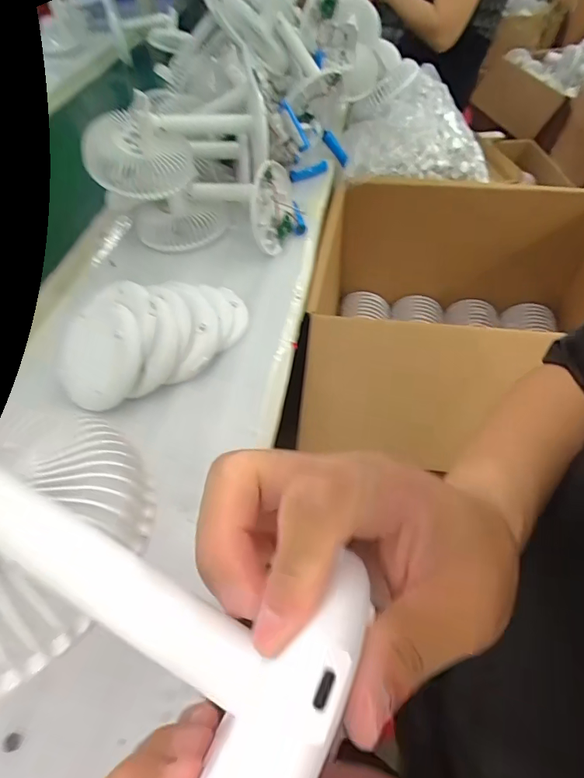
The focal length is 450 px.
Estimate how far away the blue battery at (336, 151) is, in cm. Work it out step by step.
Endpoints: (323, 131), (347, 163)
Actual size ~ 7.1 cm
Size in the image = sqrt((347 - 323)**2 + (163 - 131)**2) = 40 px
Depth = focal length * actual size / size in the image = 450 * 7.1 / 40 = 79.9 cm
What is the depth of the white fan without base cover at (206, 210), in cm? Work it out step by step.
Endpoints: (139, 240), (291, 188)
Actual size ~ 22.0 cm
Size in the image = sqrt((291 - 139)**2 + (240 - 188)**2) = 161 px
Depth = focal length * actual size / size in the image = 450 * 22.0 / 161 = 61.5 cm
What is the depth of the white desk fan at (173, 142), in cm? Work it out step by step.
Endpoints: (82, 135), (268, 133)
Actual size ~ 24.0 cm
Size in the image = sqrt((268 - 82)**2 + (135 - 133)**2) = 186 px
Depth = focal length * actual size / size in the image = 450 * 24.0 / 186 = 58.1 cm
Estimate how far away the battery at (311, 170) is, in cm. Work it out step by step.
Endpoints: (289, 177), (328, 166)
Actual size ~ 6.5 cm
Size in the image = sqrt((328 - 289)**2 + (177 - 166)**2) = 41 px
Depth = focal length * actual size / size in the image = 450 * 6.5 / 41 = 71.3 cm
